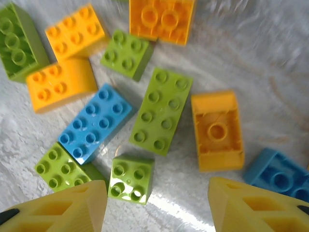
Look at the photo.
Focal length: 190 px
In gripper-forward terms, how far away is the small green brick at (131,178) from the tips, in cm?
About 4.2 cm.
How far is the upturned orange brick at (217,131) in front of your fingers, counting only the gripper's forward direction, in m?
About 0.050 m.
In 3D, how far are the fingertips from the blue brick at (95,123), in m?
About 0.083 m.
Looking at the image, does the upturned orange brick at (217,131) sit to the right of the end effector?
Yep.
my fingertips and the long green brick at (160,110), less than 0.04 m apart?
Nope.
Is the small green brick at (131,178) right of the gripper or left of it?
Left.
